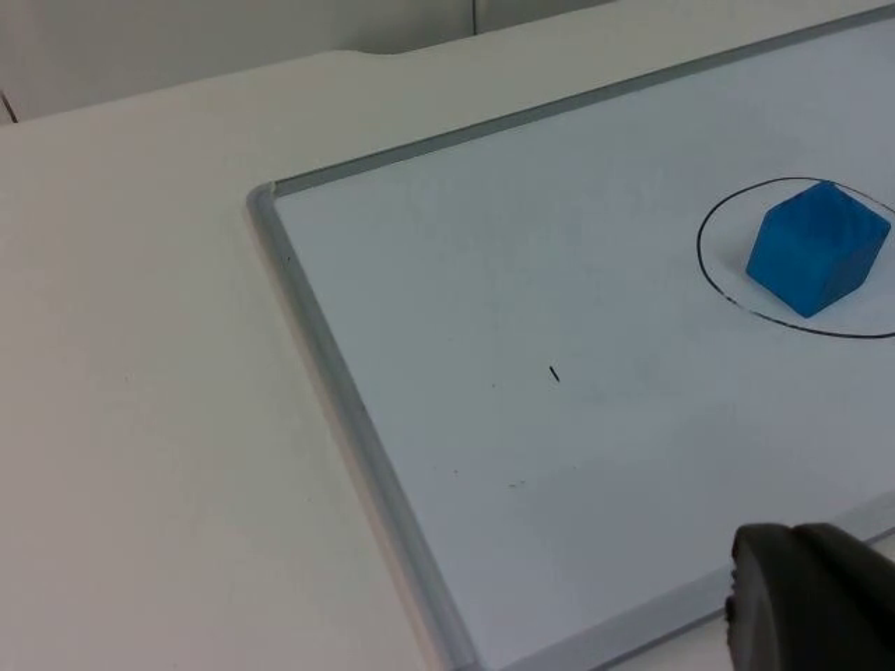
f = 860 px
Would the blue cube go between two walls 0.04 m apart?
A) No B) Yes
A)
